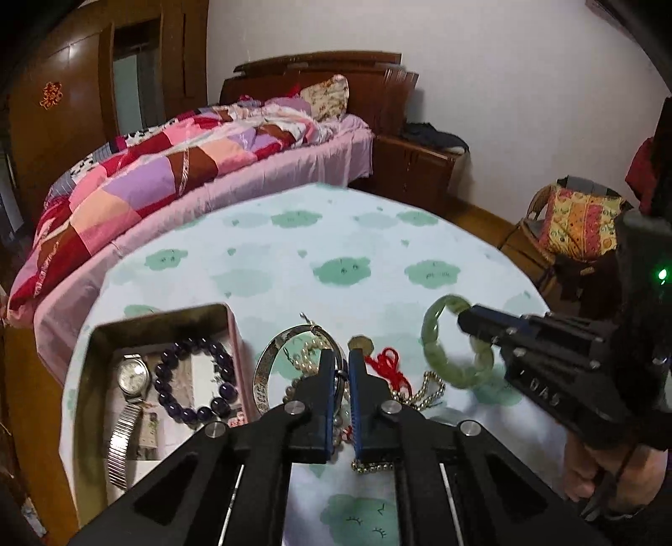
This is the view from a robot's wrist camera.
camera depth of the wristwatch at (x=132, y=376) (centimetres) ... 16.5
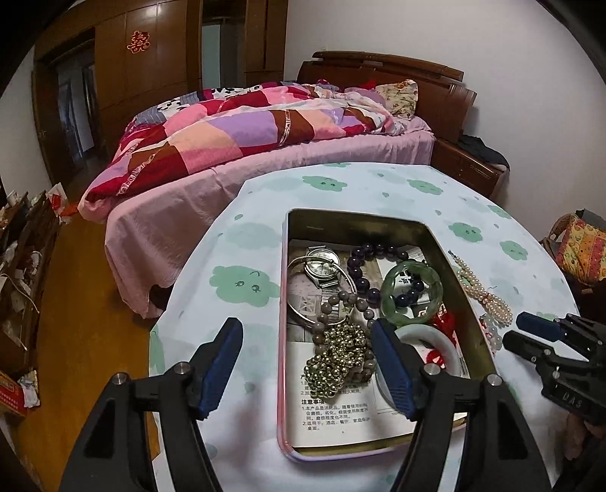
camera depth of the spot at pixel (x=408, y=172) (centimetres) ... 39.9
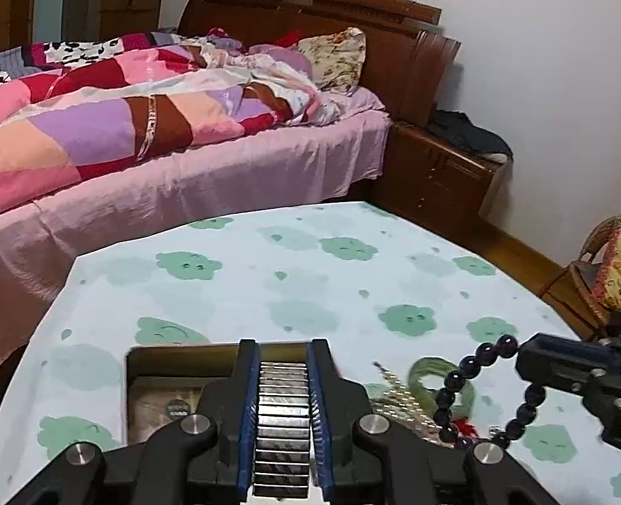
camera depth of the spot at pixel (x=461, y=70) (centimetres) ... 168.2
